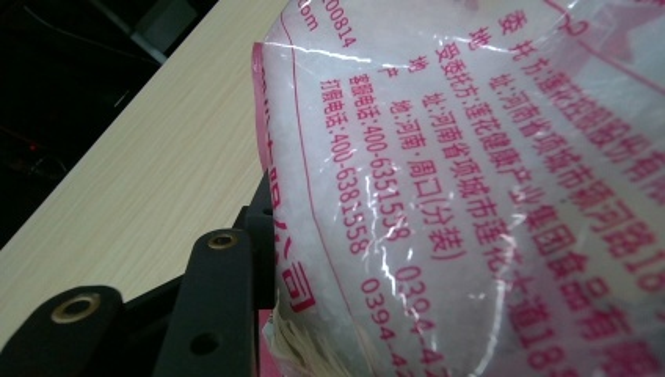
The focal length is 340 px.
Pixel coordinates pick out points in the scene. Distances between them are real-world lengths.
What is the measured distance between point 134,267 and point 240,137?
13.8 cm

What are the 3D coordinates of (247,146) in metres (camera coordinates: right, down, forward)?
(-0.070, -0.034, 0.277)

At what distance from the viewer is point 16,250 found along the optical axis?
1.315ft

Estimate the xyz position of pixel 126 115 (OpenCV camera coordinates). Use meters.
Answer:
(-0.260, -0.092, 0.427)

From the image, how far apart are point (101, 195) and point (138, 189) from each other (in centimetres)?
6.8

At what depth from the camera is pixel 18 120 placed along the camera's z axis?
1.427 metres

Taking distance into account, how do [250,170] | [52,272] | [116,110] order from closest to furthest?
[250,170] → [52,272] → [116,110]

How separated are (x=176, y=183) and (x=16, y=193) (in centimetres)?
125.7

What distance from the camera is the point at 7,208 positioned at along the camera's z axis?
3.666 feet

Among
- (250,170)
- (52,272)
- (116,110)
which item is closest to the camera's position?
(250,170)

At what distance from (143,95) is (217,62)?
0.130 metres

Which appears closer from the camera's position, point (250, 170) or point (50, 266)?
point (250, 170)

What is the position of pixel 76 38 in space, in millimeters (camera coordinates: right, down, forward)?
(-1073, -628, 1412)

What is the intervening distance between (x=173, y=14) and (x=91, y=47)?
41.0cm

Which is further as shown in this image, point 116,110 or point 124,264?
point 116,110

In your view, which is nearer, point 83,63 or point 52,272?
point 52,272

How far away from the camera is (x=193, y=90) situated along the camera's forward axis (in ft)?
1.202

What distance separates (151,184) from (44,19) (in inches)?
61.23

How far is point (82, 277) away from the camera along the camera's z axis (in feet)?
1.012

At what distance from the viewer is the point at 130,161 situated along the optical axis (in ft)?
1.193

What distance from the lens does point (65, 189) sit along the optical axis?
1.363 ft

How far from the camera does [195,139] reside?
321mm

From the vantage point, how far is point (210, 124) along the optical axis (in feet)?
1.046
